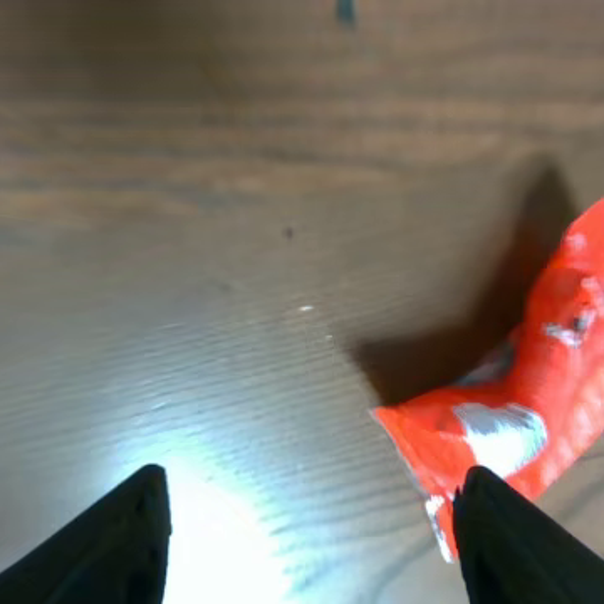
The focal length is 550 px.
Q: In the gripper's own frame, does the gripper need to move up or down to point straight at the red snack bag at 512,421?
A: down
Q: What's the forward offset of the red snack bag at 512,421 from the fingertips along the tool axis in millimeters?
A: 113 mm
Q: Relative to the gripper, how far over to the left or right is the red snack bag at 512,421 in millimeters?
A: right: 86 mm
